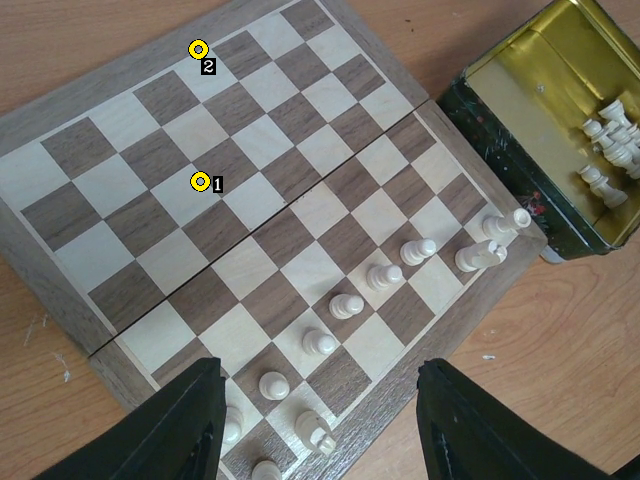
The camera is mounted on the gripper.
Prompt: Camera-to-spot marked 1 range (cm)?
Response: Looks like 24 centimeters.

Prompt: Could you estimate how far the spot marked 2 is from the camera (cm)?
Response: Looks like 26 centimeters.

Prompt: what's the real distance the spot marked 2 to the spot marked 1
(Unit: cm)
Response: Somewhere around 10 centimeters.

